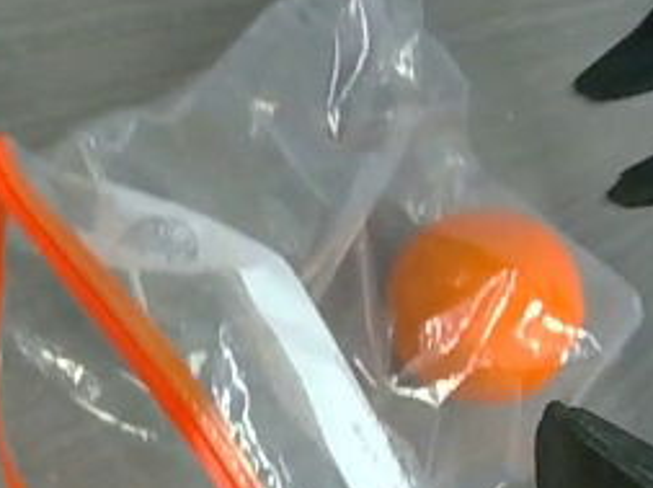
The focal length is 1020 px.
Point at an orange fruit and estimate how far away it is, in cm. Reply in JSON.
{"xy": [486, 295], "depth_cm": 37.1}
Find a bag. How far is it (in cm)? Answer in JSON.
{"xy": [249, 285], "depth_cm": 25.3}
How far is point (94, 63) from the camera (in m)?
0.350
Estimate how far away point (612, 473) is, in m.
0.117
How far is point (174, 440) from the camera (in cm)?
34.0
